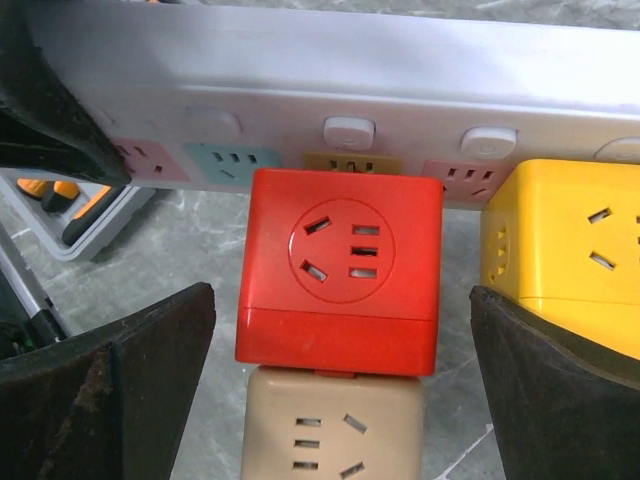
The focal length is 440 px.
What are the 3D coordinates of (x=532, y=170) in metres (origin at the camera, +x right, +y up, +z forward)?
(0.064, 0.021, 0.125)

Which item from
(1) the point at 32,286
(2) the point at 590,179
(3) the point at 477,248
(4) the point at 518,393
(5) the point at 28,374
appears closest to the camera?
(5) the point at 28,374

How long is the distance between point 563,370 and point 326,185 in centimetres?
8.0

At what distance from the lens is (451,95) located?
11.2 cm

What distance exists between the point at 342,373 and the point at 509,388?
47mm

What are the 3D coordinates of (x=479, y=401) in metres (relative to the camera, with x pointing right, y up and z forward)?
(0.091, -0.092, 0.240)

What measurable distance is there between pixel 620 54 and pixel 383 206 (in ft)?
0.25

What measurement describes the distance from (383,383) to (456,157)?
7.3 cm

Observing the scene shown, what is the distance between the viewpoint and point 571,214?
12.1 cm

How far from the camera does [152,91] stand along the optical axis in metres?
0.12

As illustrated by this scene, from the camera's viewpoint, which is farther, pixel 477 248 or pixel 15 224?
pixel 15 224

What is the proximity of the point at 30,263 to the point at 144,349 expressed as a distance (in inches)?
11.76

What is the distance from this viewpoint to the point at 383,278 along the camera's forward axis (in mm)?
124

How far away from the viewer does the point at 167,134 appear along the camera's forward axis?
0.471 ft

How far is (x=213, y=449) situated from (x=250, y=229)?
0.659 feet

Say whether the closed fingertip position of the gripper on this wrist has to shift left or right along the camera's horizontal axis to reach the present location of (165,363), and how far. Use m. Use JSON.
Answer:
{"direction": "left", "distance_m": 0.047}

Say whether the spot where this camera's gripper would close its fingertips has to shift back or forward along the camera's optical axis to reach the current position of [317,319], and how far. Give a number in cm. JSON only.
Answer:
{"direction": "back", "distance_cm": 2.5}

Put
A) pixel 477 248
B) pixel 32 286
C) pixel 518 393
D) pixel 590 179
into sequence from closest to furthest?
pixel 518 393
pixel 590 179
pixel 477 248
pixel 32 286

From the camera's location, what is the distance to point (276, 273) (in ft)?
0.42

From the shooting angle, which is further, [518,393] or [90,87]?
[90,87]

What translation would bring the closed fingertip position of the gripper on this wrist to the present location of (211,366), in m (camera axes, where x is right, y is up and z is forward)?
(-0.077, -0.064, 0.139)

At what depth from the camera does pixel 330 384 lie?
0.13m

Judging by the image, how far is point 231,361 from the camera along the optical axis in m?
0.28

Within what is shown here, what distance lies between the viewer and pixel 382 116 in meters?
0.12

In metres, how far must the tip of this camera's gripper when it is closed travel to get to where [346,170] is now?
0.04

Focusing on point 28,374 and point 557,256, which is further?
point 557,256

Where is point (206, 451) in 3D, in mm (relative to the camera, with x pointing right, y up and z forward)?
(-70, -132, 277)
